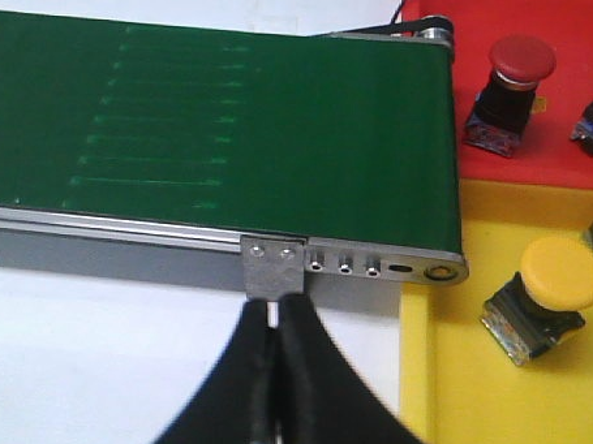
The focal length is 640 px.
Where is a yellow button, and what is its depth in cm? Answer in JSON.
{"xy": [563, 275], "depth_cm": 29.4}
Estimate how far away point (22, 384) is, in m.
0.349
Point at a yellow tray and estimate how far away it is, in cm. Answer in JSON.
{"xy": [523, 429], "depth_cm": 32.5}
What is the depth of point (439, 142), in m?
0.351
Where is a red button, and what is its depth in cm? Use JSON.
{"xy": [523, 57], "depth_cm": 37.8}
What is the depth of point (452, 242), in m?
0.314
